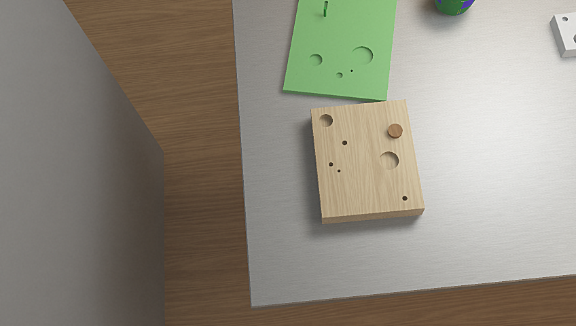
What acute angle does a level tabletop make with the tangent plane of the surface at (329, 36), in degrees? roughly 0 deg
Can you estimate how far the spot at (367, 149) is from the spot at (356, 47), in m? roughly 0.195 meters
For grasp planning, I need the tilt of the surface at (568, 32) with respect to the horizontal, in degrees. roughly 0 deg
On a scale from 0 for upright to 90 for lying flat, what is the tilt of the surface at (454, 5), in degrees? roughly 6 deg
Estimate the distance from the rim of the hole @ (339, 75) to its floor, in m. roughly 0.004 meters
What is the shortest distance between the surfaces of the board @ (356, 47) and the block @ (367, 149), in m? roughly 0.012 meters
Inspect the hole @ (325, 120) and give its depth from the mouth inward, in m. roughly 0.010 meters
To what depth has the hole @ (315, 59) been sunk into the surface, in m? roughly 0.006 meters
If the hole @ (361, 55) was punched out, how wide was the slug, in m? roughly 0.037 meters
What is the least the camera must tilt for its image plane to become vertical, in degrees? roughly 68 deg
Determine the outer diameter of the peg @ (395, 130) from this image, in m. roughly 0.022 meters
